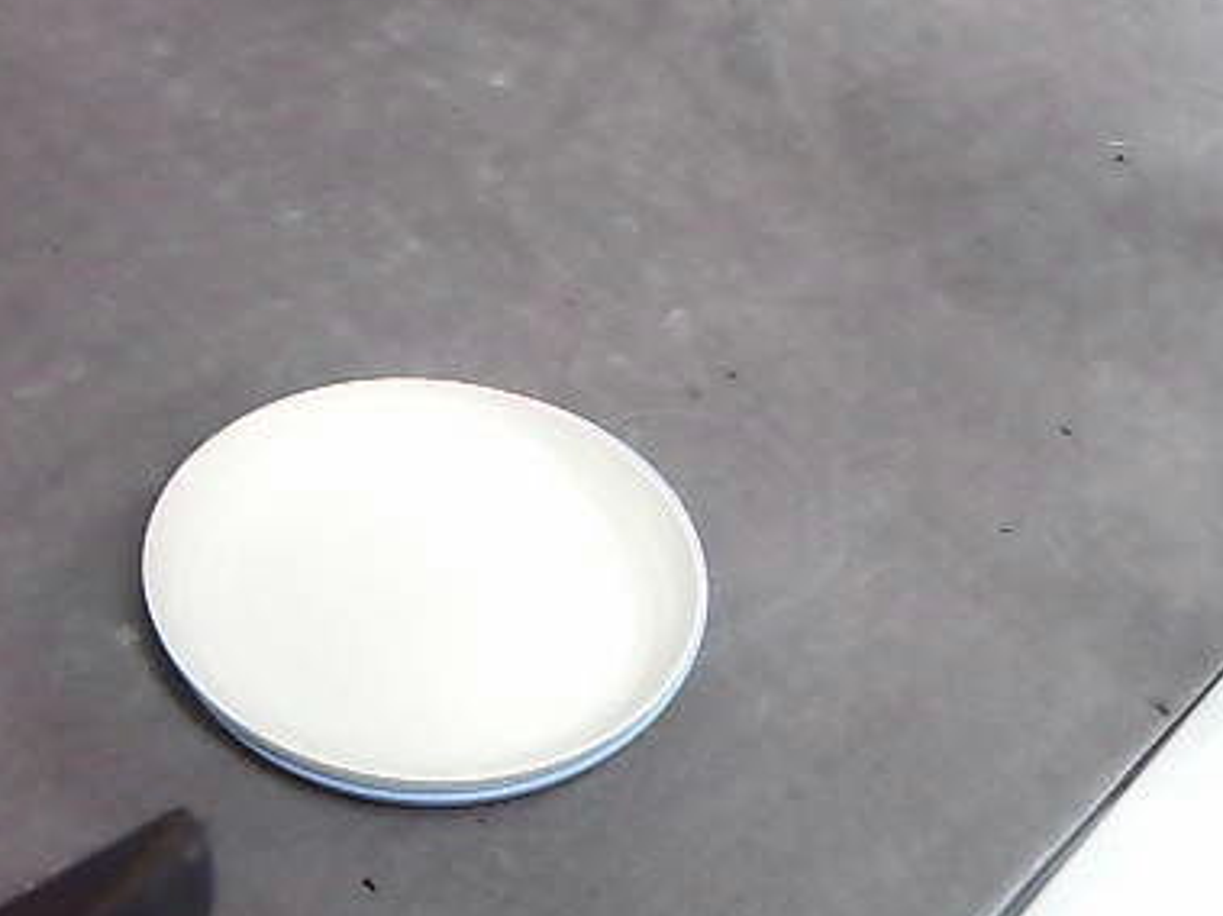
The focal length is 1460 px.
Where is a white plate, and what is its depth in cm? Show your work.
Location: (430, 588)
Edges: (146, 590), (705, 590)
Span in the image = 705 - 146 = 559 px
Actual span ~ 20.6 cm
Distance from the camera = focal length * actual span / span in the image = 1460 * 20.6 / 559 = 53.8 cm
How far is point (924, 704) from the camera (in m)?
0.586
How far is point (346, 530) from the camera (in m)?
0.582
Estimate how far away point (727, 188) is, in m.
0.798
